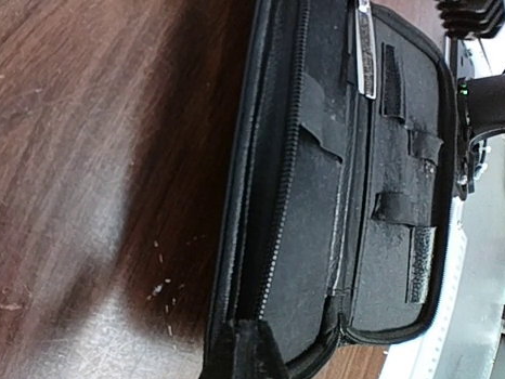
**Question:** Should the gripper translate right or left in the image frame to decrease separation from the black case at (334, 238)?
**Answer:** Right.

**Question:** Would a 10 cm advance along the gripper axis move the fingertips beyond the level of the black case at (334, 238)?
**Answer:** Yes.

